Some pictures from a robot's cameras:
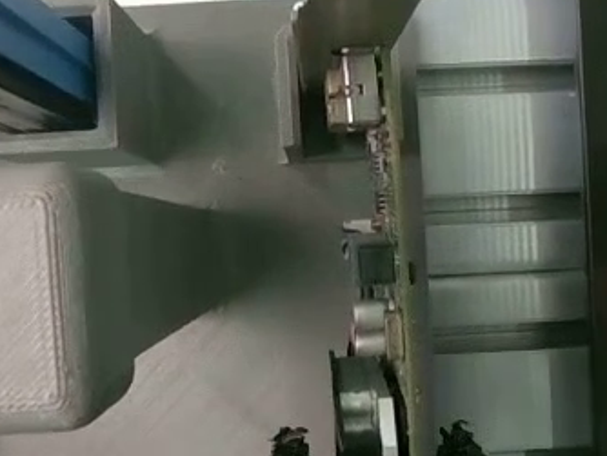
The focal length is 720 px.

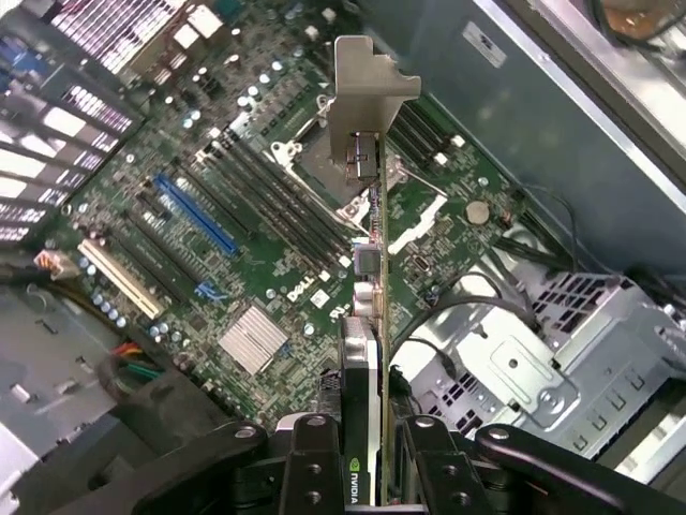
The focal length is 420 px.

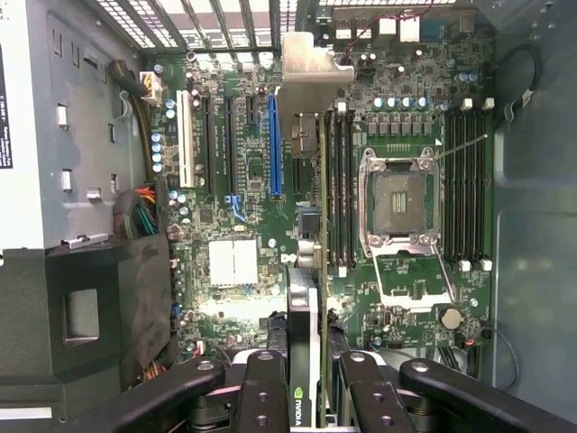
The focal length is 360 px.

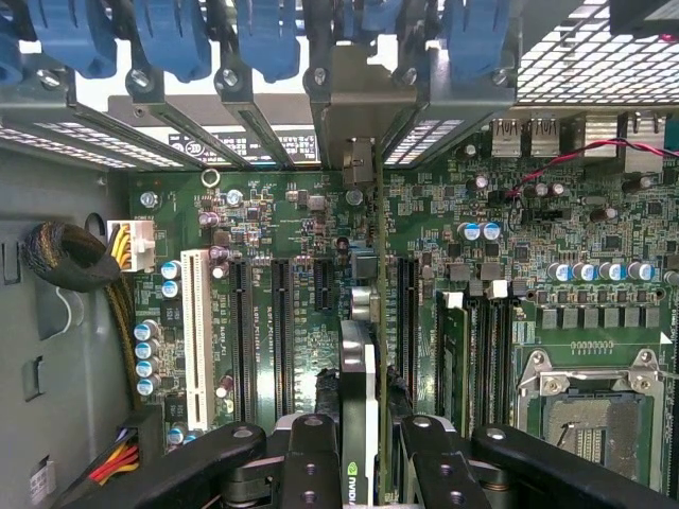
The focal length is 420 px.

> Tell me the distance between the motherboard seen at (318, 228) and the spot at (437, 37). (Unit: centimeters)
12.4 cm
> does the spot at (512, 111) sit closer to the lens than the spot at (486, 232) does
yes
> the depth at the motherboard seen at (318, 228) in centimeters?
20.5 cm
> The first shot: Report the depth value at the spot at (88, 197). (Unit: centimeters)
7.9 cm
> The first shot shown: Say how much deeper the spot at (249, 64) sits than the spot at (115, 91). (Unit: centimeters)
3.7 cm
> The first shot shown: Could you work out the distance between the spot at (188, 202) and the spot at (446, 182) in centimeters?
7.8 cm
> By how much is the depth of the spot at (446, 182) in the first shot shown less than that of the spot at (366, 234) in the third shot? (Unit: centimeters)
11.7 cm
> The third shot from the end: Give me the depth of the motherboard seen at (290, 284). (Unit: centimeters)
36.0 cm
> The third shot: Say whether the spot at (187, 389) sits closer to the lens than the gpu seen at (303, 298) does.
yes
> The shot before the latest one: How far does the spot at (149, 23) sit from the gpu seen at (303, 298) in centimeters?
24.8 cm
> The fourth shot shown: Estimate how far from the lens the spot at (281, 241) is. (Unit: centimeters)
20.5 cm
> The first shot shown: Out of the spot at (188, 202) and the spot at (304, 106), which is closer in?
the spot at (304, 106)
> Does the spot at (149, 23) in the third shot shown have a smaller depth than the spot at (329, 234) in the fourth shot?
no
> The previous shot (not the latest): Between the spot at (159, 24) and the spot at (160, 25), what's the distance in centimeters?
0.2 cm
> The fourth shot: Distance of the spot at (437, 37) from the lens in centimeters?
9.0 cm
